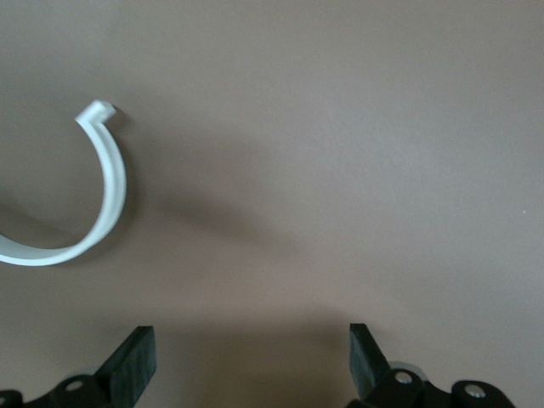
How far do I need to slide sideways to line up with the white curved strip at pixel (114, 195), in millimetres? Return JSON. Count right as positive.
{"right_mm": -133}
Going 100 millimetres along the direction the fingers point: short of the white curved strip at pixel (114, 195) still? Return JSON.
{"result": true}
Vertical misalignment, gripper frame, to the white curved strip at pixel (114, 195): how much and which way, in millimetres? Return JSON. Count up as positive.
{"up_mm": 62}
